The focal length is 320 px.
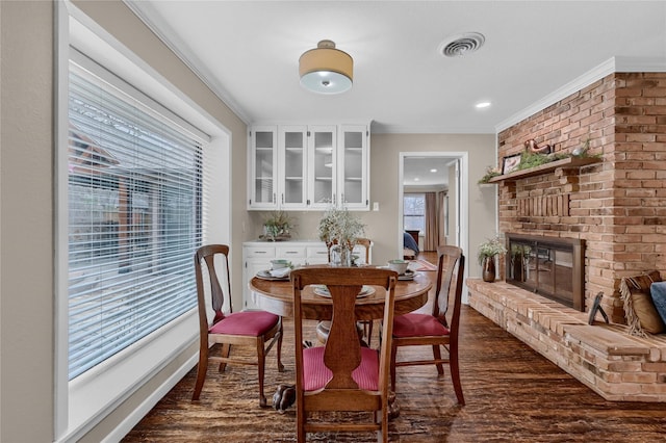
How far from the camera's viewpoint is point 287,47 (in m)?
2.23

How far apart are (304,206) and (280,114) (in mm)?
1112

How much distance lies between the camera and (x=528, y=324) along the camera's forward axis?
2.88 m

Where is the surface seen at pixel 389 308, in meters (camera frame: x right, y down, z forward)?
(0.24, 0.36, 1.32)

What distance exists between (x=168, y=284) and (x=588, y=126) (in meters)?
3.79

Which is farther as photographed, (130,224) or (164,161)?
(164,161)

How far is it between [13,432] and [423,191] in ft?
36.9

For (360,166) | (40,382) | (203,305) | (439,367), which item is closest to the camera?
(40,382)

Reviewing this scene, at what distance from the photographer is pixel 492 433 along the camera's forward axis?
1.74 meters

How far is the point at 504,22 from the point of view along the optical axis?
1.94 meters

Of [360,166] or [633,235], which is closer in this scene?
[633,235]

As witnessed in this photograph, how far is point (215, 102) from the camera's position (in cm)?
293

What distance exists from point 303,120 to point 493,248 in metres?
2.78

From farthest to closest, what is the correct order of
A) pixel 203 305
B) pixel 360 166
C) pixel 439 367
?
pixel 360 166 > pixel 439 367 > pixel 203 305

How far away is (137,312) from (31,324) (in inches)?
40.8

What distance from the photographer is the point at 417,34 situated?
208cm

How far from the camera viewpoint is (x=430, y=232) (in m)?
11.4

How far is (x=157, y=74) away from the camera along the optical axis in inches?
77.9

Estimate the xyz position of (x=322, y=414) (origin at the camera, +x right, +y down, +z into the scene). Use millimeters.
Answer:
(-66, 1157, 1906)

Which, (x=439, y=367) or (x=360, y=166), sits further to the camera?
(x=360, y=166)

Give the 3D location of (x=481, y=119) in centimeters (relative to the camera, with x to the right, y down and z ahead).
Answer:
(182, -126, 390)

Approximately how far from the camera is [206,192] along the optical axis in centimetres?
322

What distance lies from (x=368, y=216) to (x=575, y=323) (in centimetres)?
244
